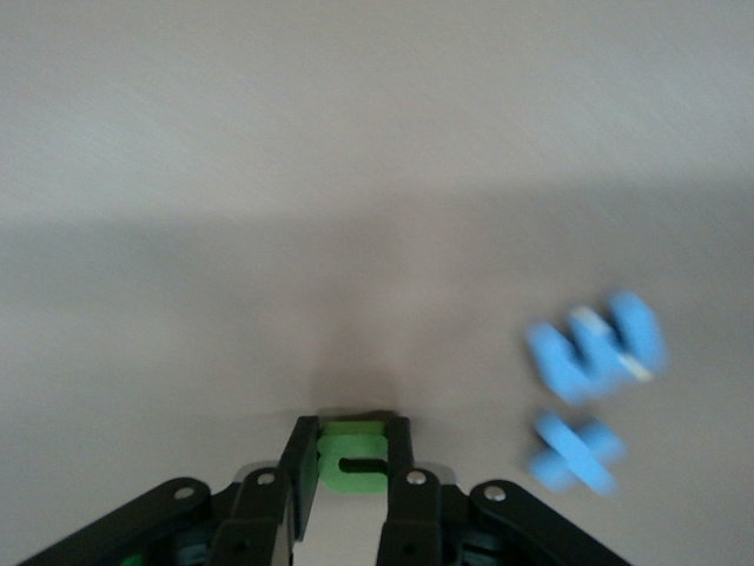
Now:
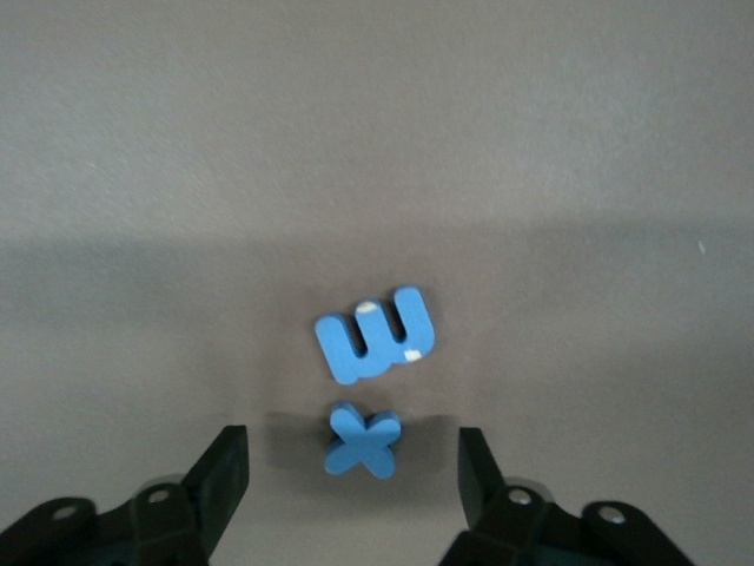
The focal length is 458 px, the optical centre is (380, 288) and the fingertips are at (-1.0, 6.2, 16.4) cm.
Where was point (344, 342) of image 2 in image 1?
[569, 359]
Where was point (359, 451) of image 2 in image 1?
[580, 468]
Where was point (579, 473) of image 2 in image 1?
out of view
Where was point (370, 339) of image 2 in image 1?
[597, 356]
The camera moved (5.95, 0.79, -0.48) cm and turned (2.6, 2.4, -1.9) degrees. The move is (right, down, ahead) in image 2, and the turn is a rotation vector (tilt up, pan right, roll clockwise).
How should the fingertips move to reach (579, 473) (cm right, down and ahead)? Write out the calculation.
In image 1: out of view, so can't triangulate
Depth: about 16.3 cm
Right of the camera = (x - centre x) * depth / focal length = (579 - 380) * 16.3 / 458 = 7.1 cm
Down from the camera = (y - centre y) * depth / focal length = (473 - 288) * 16.3 / 458 = 6.6 cm
From the fingertips = (right, down, depth) - fingertips = (7.1, 6.6, 16.3) - (-1.0, 6.2, 16.4) = (8.1, 0.4, -0.1) cm
Between the fingers? no
